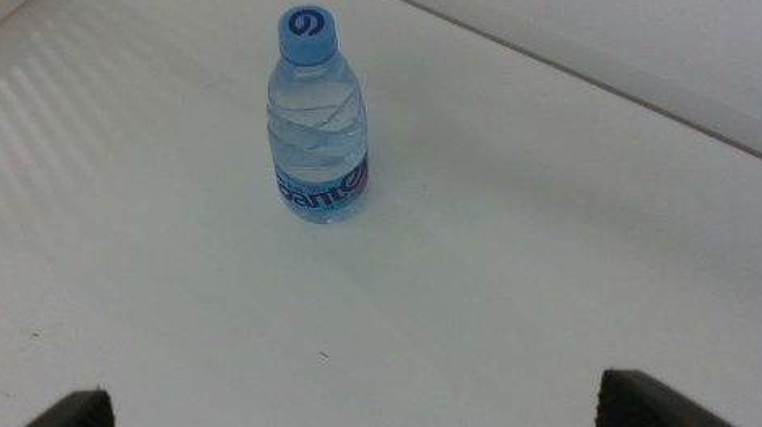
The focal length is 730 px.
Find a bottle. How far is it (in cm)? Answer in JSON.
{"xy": [317, 109], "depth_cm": 44.2}
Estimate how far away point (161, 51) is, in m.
0.60
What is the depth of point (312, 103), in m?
0.44
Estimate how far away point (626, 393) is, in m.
0.10
